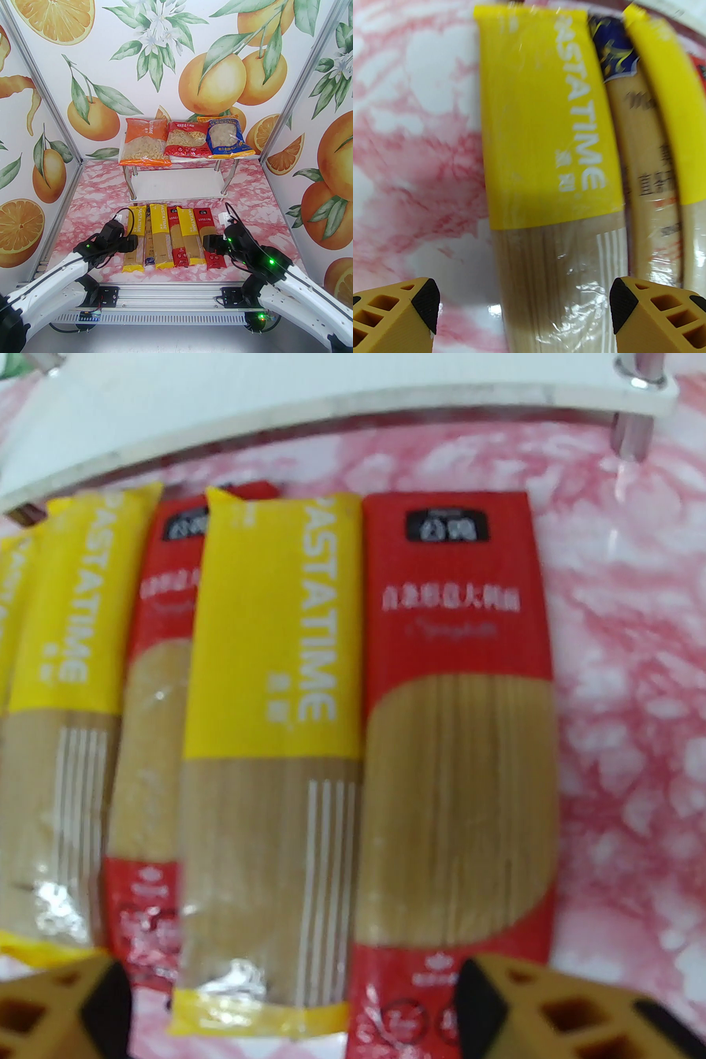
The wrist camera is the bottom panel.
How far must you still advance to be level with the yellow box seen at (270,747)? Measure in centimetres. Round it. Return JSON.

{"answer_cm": 14}

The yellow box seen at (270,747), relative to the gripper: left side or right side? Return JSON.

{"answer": "left"}

